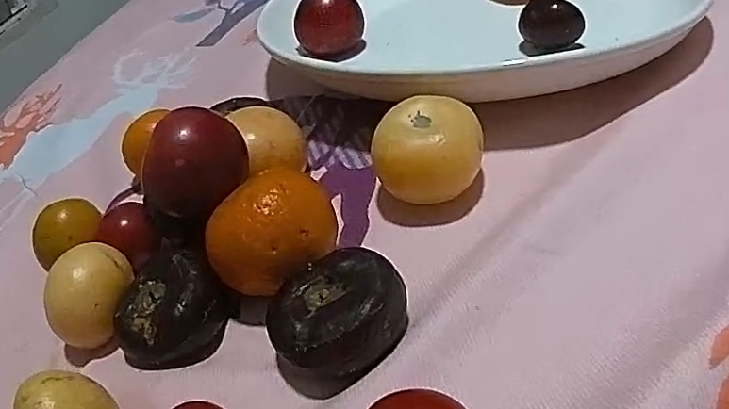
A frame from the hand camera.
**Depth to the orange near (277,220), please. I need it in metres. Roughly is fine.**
0.18

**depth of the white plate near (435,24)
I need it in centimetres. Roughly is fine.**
31

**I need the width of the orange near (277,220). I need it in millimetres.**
46

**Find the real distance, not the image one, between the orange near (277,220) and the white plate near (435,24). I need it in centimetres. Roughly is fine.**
19

